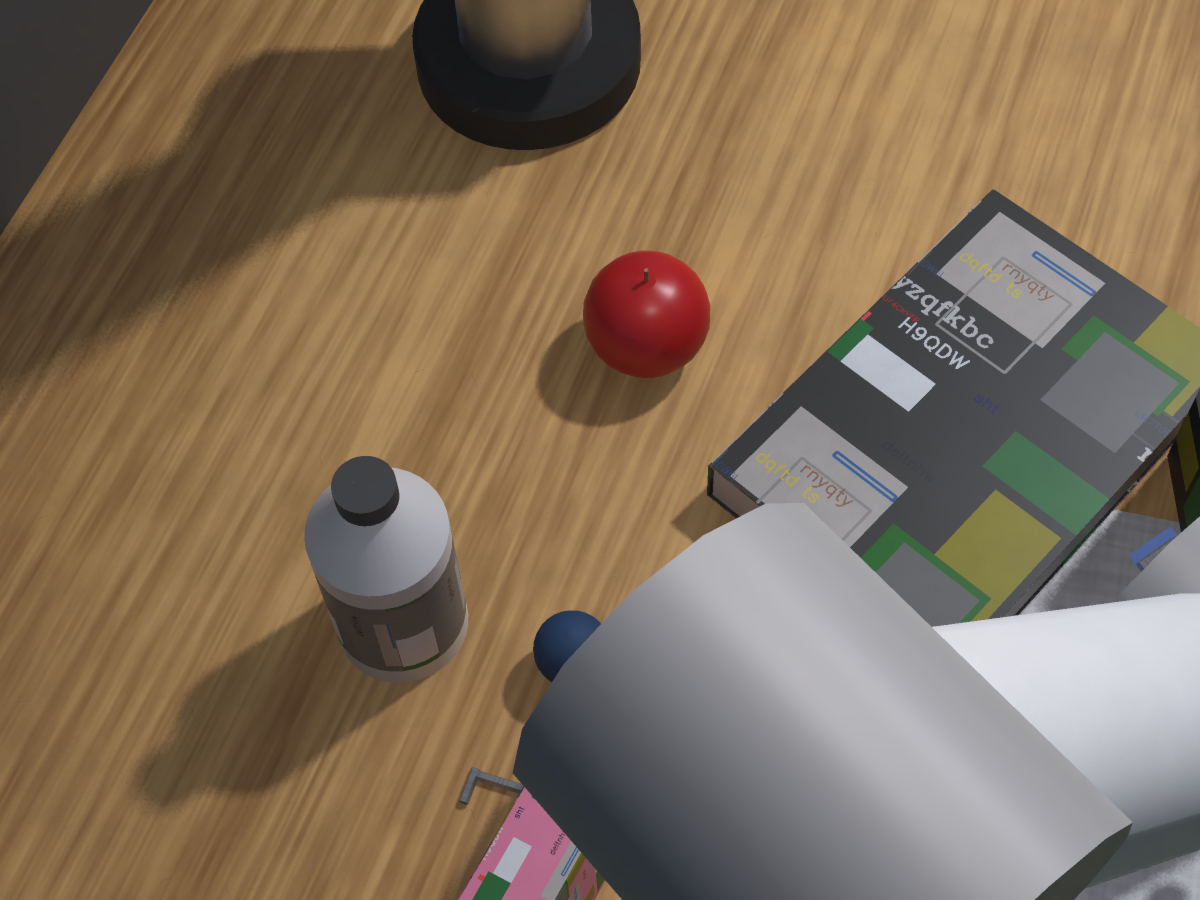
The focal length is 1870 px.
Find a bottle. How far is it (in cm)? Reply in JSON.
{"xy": [387, 570], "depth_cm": 87.8}
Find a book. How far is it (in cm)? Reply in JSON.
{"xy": [976, 417], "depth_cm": 100.3}
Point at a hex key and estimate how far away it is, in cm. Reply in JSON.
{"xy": [486, 779], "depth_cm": 94.3}
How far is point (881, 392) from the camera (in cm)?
101.3
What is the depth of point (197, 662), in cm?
98.4
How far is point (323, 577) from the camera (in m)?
0.887
